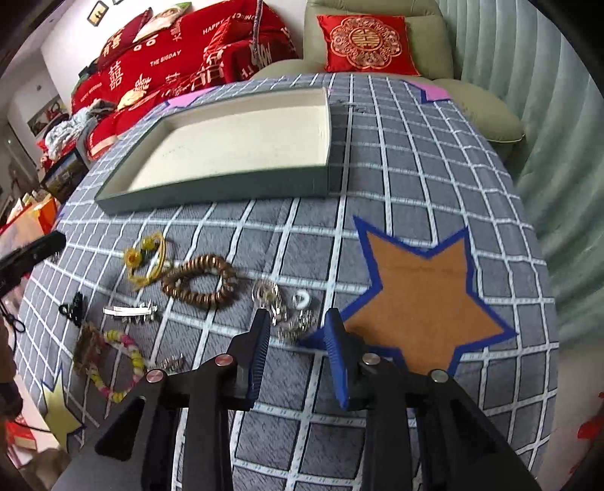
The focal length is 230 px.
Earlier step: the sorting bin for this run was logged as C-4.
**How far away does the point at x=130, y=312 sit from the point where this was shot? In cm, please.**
15.6 centimetres

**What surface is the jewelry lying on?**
It's lying on a table covered with a grey quilted cloth that has a white grid pattern.

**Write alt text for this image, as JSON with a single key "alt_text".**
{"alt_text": "Robot gripper over a grey checked tablecloth with bracelets, small accessories, star shapes and an open tray"}

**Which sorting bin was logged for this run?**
The sorting bin was logged as C-4.

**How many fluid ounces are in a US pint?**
There are 16 US fluid ounces in a US pint.

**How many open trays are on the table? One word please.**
One

